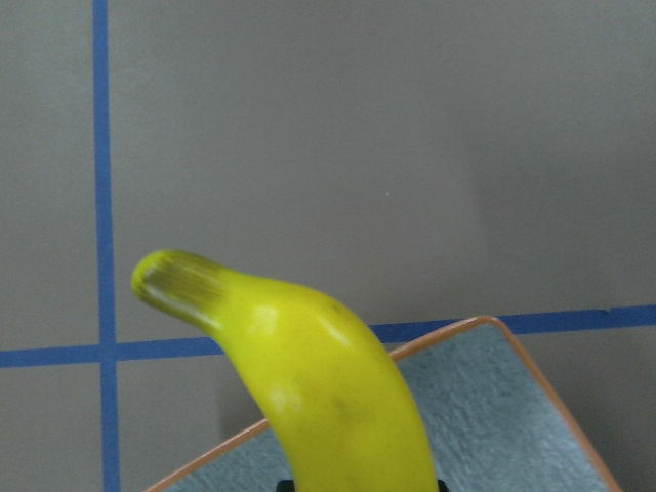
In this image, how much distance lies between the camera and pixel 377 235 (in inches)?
10.33

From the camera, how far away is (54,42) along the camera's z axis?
307mm

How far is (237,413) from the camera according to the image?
26.1 cm

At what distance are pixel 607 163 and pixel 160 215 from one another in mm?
250

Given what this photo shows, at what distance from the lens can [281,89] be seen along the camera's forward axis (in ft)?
0.921

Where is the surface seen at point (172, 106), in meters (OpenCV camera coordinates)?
(-0.095, -0.086, 0.290)

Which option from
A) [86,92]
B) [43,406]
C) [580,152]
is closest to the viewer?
[580,152]

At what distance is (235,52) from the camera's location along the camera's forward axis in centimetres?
28.8

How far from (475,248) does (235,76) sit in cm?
17.3

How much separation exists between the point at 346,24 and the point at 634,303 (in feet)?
0.718

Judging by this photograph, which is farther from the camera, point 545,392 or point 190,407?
point 190,407

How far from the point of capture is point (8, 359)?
28.6cm

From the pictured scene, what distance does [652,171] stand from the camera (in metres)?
0.246

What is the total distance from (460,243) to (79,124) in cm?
24.3

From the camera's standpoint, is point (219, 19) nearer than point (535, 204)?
No

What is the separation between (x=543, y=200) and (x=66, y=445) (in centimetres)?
30.1

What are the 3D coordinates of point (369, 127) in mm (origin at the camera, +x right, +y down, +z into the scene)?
(24, -68, 270)

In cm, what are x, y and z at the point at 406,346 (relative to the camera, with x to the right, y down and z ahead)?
(3.2, 4.0, 19.3)

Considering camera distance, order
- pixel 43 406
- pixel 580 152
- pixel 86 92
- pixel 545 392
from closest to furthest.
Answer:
1. pixel 545 392
2. pixel 580 152
3. pixel 43 406
4. pixel 86 92

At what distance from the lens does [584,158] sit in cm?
25.2

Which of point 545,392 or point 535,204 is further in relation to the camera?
point 535,204

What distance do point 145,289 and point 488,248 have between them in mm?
172

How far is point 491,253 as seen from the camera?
9.94 inches
